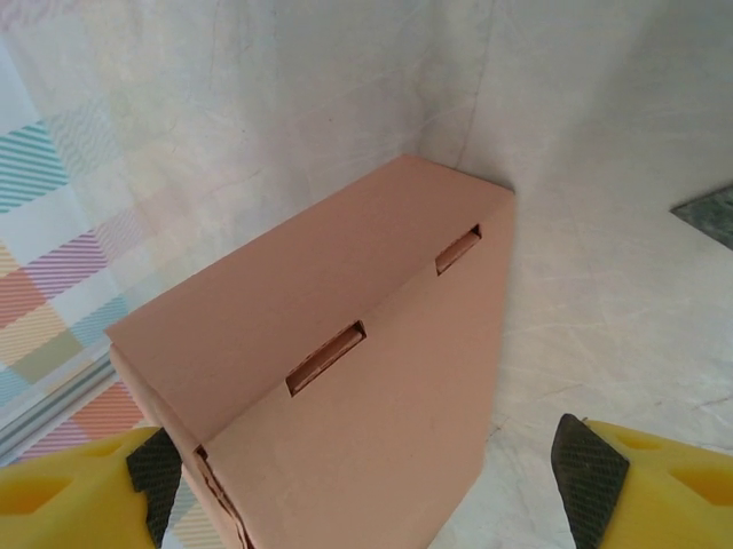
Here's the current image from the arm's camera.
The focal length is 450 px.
Of the point at (499, 33) and the point at (203, 403), the camera is farther from the point at (499, 33).
The Euclidean distance from the point at (582, 512) to the point at (704, 118) measures 80 mm.
Comparing the point at (136, 426) with the point at (308, 442), the nearer to the camera is the point at (308, 442).
